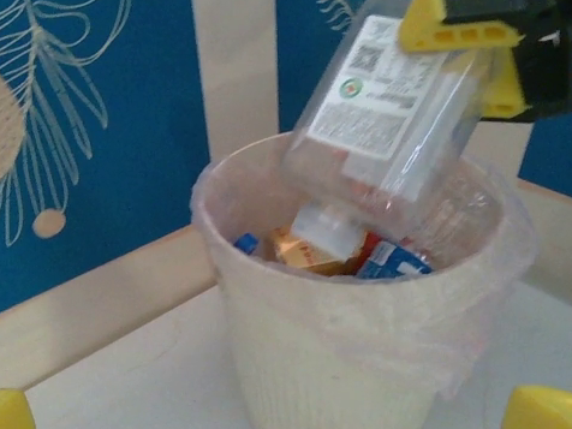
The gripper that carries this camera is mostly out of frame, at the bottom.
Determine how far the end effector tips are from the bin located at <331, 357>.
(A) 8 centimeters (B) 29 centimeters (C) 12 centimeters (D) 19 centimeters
(B) 29 centimeters
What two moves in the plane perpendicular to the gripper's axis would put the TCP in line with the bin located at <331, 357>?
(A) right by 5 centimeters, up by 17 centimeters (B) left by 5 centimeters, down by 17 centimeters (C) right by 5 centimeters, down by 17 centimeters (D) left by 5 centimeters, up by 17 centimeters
(C) right by 5 centimeters, down by 17 centimeters
